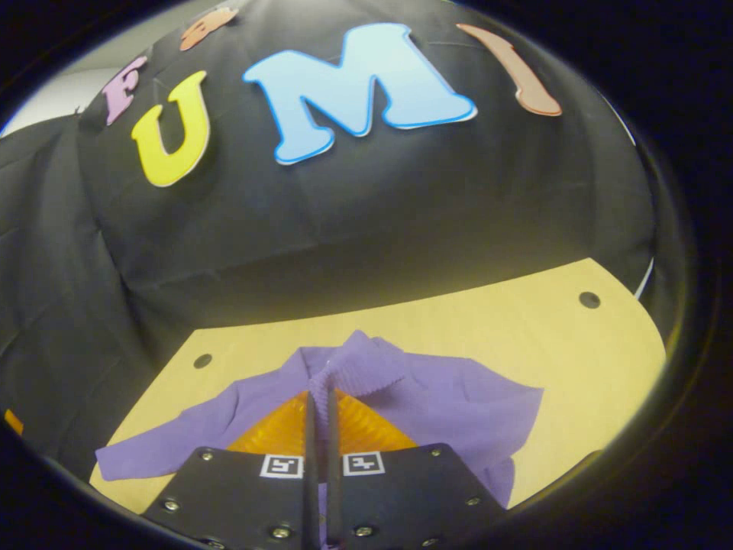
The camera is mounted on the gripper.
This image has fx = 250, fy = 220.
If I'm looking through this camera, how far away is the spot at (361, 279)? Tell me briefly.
The spot at (361, 279) sits 48.1 centimeters from the camera.
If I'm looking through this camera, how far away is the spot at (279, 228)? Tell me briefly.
The spot at (279, 228) sits 43.7 centimeters from the camera.
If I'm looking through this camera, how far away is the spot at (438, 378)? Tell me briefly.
The spot at (438, 378) sits 29.8 centimeters from the camera.
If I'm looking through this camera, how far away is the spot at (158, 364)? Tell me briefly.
The spot at (158, 364) sits 63.5 centimeters from the camera.
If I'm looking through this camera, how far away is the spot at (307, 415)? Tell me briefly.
The spot at (307, 415) sits 9.8 centimeters from the camera.
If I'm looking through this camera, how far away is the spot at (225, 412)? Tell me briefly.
The spot at (225, 412) sits 27.5 centimeters from the camera.
